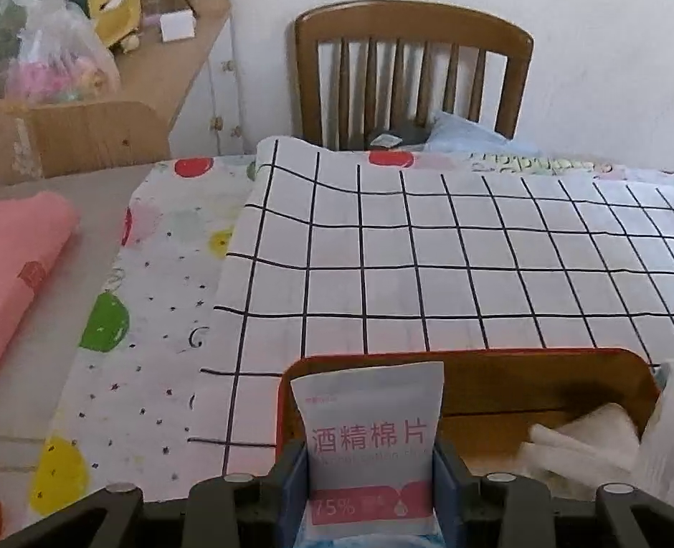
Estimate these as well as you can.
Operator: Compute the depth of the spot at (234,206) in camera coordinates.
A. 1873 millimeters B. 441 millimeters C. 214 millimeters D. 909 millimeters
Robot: B. 441 millimeters
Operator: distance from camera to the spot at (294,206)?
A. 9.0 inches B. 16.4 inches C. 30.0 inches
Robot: B. 16.4 inches
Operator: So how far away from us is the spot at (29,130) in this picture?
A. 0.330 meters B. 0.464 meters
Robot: B. 0.464 meters
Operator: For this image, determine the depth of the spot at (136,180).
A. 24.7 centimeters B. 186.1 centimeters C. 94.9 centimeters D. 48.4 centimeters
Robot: D. 48.4 centimeters
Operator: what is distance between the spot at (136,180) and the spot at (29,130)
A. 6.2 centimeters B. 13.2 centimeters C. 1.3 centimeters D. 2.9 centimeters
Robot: B. 13.2 centimeters
